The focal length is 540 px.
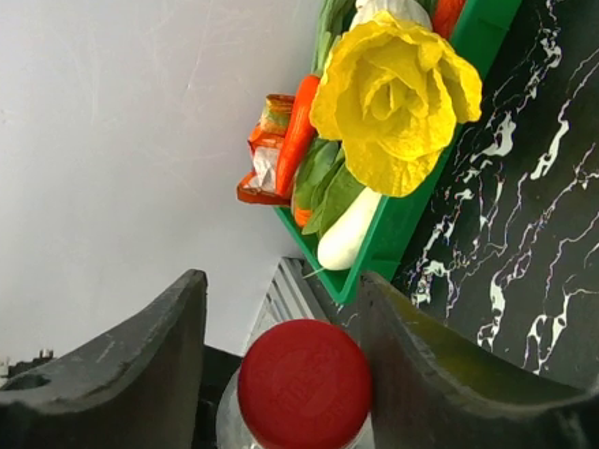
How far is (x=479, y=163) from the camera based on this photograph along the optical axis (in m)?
0.499

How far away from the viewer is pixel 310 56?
0.683m

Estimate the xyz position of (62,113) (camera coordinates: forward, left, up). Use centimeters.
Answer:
(62.2, 28.0, 13.1)

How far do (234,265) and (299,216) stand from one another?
0.684ft

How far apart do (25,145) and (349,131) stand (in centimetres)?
41.4

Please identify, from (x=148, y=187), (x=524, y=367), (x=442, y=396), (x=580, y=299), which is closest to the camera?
(x=442, y=396)

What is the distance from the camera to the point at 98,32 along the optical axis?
1.927ft

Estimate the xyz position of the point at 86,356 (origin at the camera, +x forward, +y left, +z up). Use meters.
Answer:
(0.087, 0.035, -0.022)

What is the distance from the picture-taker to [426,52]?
40.0 centimetres

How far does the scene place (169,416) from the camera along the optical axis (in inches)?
3.99

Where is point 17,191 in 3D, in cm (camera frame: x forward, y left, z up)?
(65.4, 35.1, 4.1)

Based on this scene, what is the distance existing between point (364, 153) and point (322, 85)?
0.276 feet

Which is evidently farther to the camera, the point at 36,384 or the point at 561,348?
the point at 561,348

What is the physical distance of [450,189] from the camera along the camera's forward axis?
528 millimetres

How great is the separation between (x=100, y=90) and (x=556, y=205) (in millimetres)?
501

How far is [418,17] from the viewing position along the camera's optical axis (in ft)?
1.621

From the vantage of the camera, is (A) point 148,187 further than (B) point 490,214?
Yes

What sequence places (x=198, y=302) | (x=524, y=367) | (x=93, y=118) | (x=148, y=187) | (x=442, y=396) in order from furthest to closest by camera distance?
(x=148, y=187) → (x=93, y=118) → (x=524, y=367) → (x=198, y=302) → (x=442, y=396)

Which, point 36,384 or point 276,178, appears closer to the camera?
point 36,384

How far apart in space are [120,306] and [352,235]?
1.380ft

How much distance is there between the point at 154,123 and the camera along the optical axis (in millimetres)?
665

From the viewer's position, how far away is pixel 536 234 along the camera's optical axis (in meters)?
0.433

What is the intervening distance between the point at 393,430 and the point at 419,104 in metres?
0.365
